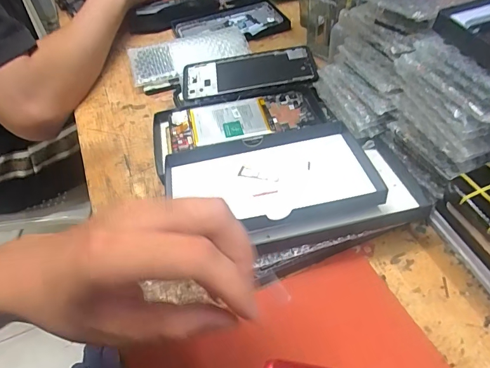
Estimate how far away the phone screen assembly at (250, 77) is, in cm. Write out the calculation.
Edges: (181, 84), (314, 62)
True size ≈ 16.6 cm
Apparent size = sqrt((314 - 181)^2 + (84 - 62)^2) = 135 px
Focal length ≈ 380 px
Depth = focal length * true size / apparent size = 380 * 16.6 / 135 = 46.7 cm
